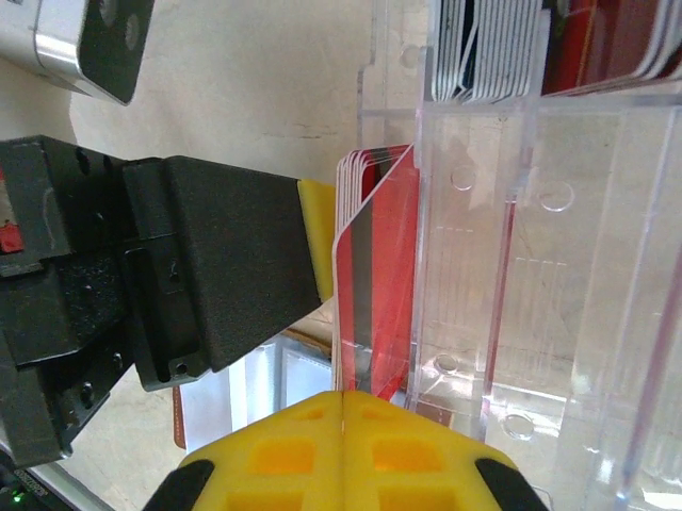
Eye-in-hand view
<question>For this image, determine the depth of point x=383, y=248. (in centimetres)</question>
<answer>Approximately 11.0 centimeters</answer>
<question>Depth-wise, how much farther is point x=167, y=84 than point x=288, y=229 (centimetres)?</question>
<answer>Approximately 8.0 centimeters</answer>
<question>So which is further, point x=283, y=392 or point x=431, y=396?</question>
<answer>Point x=283, y=392</answer>
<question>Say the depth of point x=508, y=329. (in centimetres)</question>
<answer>Approximately 15.1 centimeters</answer>
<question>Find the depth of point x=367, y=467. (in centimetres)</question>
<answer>Approximately 6.2 centimeters</answer>
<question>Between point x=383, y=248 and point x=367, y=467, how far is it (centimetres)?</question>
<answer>Approximately 5.9 centimeters</answer>
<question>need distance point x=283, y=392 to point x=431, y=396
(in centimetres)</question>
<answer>Approximately 7.0 centimeters</answer>
